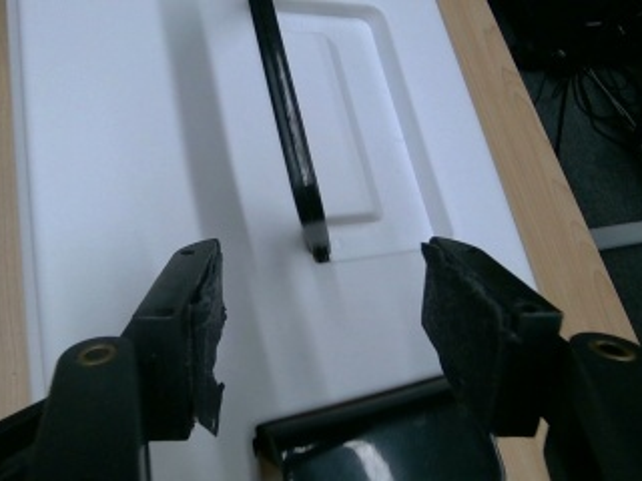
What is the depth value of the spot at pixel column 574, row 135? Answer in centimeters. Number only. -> 143.9
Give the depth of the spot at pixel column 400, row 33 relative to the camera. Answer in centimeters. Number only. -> 37.4
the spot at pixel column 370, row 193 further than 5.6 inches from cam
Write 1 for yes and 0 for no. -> 1
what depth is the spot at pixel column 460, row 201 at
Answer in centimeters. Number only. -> 34.9
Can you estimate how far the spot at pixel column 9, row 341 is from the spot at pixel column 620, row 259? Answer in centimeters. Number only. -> 155.0
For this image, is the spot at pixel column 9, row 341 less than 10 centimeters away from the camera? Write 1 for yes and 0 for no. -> 0
